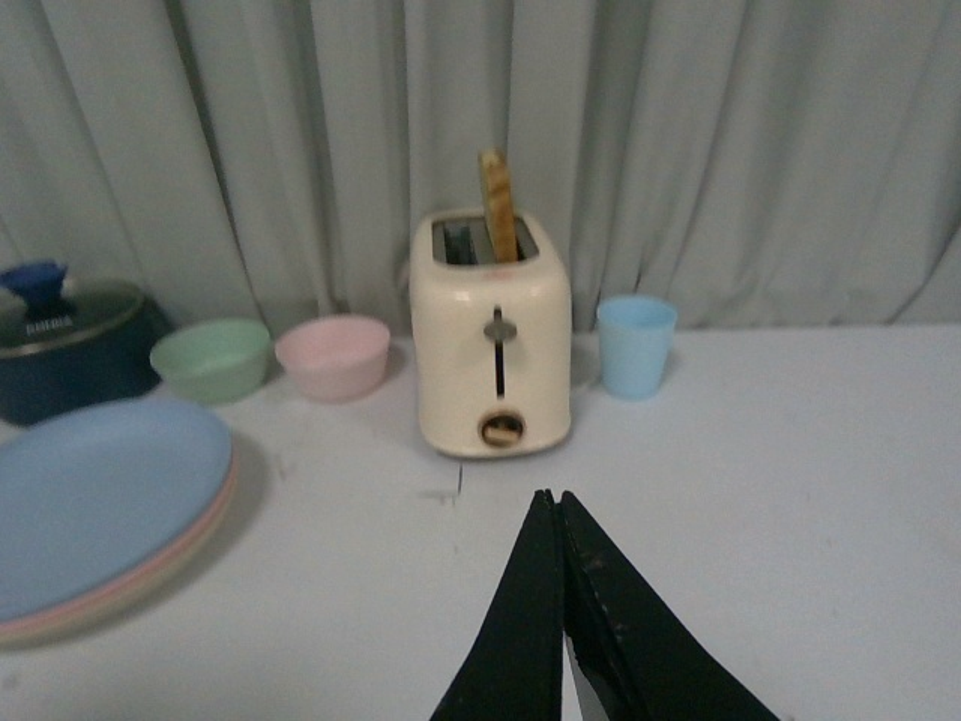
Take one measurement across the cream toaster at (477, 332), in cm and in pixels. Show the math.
Real span ≈ 12.6 cm
Endpoints: (414, 336), (571, 328)
Apparent span = √((571 - 414)² + (336 - 328)²) = 157 px
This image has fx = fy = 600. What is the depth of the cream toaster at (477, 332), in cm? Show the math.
Depth = focal length × real span / apparent span = 600 × 12.6 / 157 = 48.2 cm
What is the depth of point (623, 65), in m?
0.557
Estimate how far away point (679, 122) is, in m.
0.568
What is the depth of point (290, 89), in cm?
54.8
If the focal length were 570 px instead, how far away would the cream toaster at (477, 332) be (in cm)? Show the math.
Depth = focal length × real span / apparent span = 570 × 12.6 / 157 = 45.7 cm
